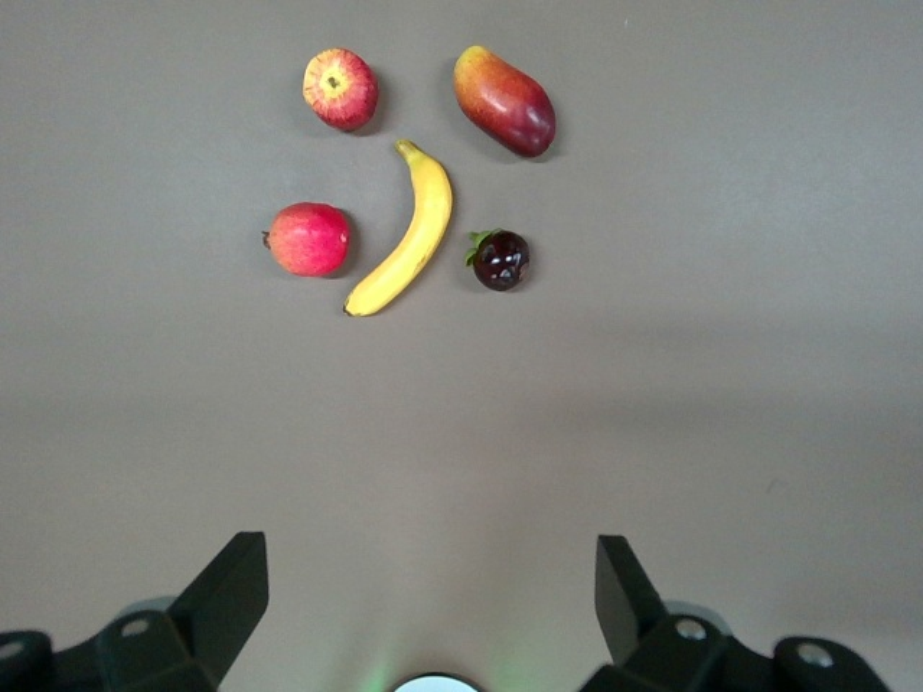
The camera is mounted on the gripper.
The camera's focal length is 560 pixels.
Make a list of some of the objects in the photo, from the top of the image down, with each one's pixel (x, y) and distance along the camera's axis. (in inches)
- red apple: [339, 85]; 20.5 in
- red mango: [504, 101]; 20.6 in
- yellow banana: [433, 193]; 22.2 in
- red apple: [306, 238]; 21.4 in

